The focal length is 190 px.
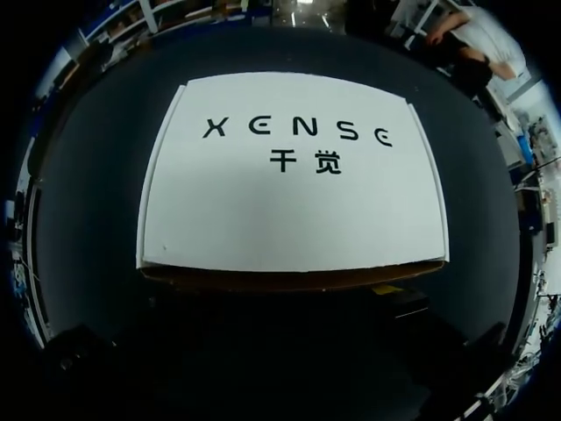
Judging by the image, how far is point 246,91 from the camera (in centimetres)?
10.2

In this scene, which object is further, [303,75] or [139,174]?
[139,174]

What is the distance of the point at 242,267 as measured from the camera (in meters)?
0.08

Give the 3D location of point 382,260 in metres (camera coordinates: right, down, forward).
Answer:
(0.049, 0.023, 0.087)

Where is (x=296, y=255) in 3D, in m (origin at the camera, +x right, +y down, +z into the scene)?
(0.004, 0.018, 0.085)

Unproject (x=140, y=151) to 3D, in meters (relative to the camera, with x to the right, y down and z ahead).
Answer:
(-0.153, -0.068, 0.136)

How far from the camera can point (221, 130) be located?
0.10 metres

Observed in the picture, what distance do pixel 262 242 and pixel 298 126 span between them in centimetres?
6.9

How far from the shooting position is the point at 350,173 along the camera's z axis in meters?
0.10

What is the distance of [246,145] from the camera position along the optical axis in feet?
0.31

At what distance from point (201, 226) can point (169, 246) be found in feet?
0.07

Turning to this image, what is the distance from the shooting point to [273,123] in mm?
98

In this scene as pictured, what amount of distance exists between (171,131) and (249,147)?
0.06 meters

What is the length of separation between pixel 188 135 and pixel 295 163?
6.9 centimetres

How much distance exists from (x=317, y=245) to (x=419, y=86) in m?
0.33

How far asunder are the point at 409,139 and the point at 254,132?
0.367 feet

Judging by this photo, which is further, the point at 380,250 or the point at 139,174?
the point at 139,174

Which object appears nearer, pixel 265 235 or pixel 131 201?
pixel 265 235

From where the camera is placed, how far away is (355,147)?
0.10m

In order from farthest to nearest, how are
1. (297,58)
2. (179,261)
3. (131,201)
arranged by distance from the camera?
(297,58) > (131,201) > (179,261)

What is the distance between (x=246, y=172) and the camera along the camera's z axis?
0.09 metres

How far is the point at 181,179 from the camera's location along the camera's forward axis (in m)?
0.09

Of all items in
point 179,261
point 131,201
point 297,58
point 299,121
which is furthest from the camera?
point 297,58
